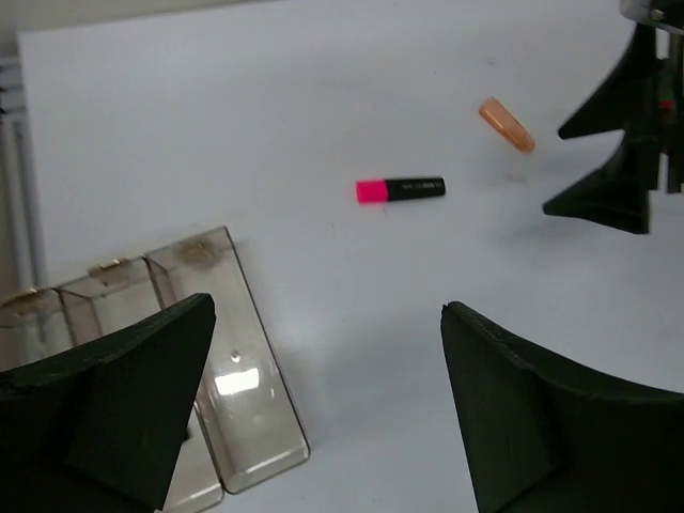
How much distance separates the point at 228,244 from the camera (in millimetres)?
439

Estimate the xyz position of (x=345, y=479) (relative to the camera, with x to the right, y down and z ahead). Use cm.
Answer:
(0.4, 21.9, 41.7)

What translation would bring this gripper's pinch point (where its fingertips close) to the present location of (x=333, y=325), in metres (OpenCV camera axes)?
(-0.003, 0.053, 0.303)

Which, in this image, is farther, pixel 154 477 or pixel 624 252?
pixel 624 252

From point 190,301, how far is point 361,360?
33.2cm

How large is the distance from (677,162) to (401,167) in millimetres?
276

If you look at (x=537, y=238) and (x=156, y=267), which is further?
(x=537, y=238)

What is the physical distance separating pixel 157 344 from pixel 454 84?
54.0cm

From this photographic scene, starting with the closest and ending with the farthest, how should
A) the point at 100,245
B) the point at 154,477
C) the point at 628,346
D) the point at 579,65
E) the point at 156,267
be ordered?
the point at 154,477 < the point at 156,267 < the point at 100,245 < the point at 628,346 < the point at 579,65

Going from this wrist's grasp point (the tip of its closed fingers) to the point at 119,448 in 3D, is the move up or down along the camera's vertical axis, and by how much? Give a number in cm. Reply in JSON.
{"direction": "down", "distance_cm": 2.4}

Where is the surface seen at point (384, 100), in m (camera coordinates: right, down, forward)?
(0.053, -0.200, 0.526)

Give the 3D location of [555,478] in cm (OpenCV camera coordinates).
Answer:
(3.7, 3.7, 7.1)

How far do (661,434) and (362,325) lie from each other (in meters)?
0.410

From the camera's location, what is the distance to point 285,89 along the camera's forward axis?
0.514 metres

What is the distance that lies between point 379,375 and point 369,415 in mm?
42

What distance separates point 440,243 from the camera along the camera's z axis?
1.604ft

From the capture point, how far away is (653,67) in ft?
1.039

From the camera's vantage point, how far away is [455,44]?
560 mm

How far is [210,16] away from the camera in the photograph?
20.69 inches

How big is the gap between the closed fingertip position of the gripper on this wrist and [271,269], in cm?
31.8

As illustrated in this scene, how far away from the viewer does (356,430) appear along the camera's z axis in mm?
429

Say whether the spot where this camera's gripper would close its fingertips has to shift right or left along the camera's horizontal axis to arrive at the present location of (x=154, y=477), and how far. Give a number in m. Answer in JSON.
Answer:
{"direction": "left", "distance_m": 0.042}

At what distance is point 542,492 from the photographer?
0.077m

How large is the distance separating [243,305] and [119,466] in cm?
36.2

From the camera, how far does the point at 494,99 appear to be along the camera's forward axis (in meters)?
0.534

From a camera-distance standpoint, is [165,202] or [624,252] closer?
[165,202]

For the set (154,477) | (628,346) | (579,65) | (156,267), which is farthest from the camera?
(579,65)
